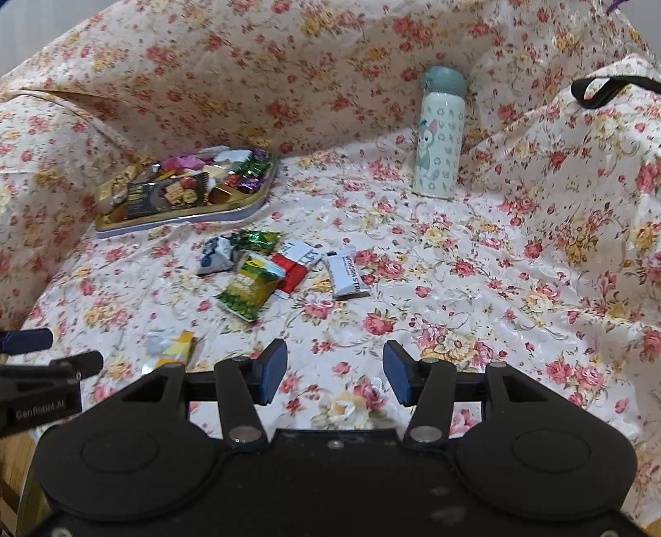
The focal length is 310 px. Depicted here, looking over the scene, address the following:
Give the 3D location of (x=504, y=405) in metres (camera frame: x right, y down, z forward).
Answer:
(0.041, 0.033, 0.063)

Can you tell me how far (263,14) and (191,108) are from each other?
20.7 cm

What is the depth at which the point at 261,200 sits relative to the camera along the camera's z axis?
39.9 centimetres

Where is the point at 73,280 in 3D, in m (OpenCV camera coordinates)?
(-0.387, 0.013, 0.328)

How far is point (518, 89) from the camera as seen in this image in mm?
319

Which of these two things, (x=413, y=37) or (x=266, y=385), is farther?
(x=413, y=37)

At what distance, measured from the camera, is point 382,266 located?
32.3cm

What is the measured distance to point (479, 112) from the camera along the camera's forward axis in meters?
0.385

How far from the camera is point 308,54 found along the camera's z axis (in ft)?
1.160

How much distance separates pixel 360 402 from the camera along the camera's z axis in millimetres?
215

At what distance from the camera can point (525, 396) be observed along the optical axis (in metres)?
0.070

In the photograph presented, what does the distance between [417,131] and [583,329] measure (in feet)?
1.241

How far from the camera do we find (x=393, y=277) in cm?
31.1

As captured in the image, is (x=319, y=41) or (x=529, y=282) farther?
(x=319, y=41)

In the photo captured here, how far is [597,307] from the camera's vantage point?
21.8cm

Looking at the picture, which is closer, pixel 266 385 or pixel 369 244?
pixel 266 385

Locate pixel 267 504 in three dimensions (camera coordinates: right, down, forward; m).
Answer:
(-0.012, 0.038, 0.039)

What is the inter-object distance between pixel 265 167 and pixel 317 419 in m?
0.361

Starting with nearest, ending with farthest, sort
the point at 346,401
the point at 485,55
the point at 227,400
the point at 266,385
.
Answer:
the point at 227,400 < the point at 266,385 < the point at 346,401 < the point at 485,55

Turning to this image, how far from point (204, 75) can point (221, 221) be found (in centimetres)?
24.5

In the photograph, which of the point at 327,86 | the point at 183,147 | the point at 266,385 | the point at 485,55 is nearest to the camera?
the point at 266,385

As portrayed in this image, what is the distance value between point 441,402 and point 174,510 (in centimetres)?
6.3

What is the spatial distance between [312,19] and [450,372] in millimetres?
440
